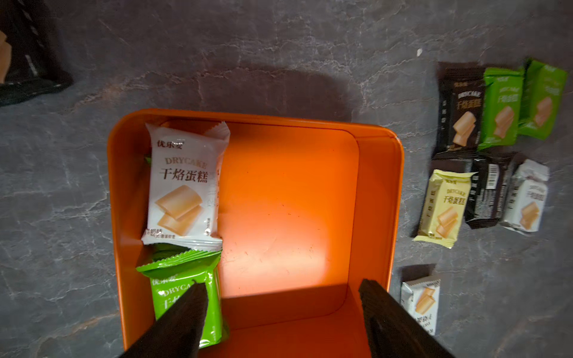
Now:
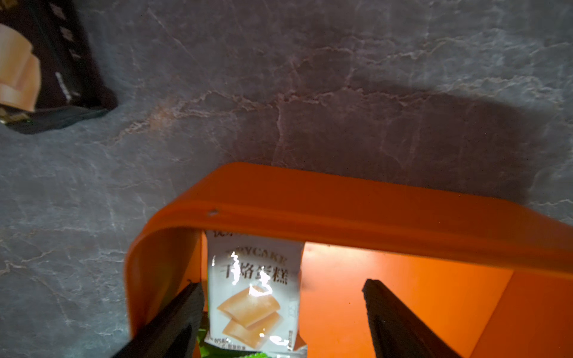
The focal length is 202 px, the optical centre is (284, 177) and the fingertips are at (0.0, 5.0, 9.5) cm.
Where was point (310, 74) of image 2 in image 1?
[215, 60]
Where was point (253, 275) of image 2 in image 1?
[183, 178]
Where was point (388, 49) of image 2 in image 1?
[258, 45]
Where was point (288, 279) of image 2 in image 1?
[208, 178]
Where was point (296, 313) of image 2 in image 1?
[213, 205]
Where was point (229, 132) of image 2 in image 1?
[165, 98]
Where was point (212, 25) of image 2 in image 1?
[146, 30]
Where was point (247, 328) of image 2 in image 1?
[177, 219]
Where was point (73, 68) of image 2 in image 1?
[39, 53]
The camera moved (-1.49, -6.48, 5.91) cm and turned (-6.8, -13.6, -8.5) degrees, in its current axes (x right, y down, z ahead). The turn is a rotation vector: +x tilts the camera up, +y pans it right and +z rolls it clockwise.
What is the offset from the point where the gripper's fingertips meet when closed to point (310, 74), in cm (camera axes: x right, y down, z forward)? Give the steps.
Same point in image 1: (215, 60)
Lens distortion: small, but non-square pixels can throw off triangulation
Depth ≈ 9.7 cm
Right of the camera ≈ 1.2 cm
Down from the camera ≈ -4.6 cm
From the fingertips = (right, down, depth) - fingertips = (1.2, -4.6, 9.7) - (0.0, 5.0, 9.5) = (1.2, -9.6, 0.2) cm
Would closing now pinch that exact spot? no
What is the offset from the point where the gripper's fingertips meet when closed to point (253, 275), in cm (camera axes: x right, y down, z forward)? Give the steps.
Same point in image 1: (183, 178)
Lens distortion: small
Without the rotation = (183, 178) rotated by (6.8, 13.6, 8.5) degrees = (239, 144)
Parallax in y = 144 - 275 = -131 px
Pixels from centre = 144 - 177 = -33 px
Depth = (focal length * move down - pixels from centre * move ahead) / parallax = (202 * (-6.48) - (-33) * 5.91) / (-131) = (-1308.96 - (-195.03)) / (-131) = -1113.93 / (-131) = 8.5 cm
Right of the camera ≈ -1.3 cm
Down from the camera ≈ 3.9 cm
From the fingertips = (right, down, depth) - fingertips = (-1.3, 3.9, 8.5) - (0.0, 5.0, 9.5) = (-1.3, -1.1, -1.0) cm
Would closing now pinch that exact spot? maybe
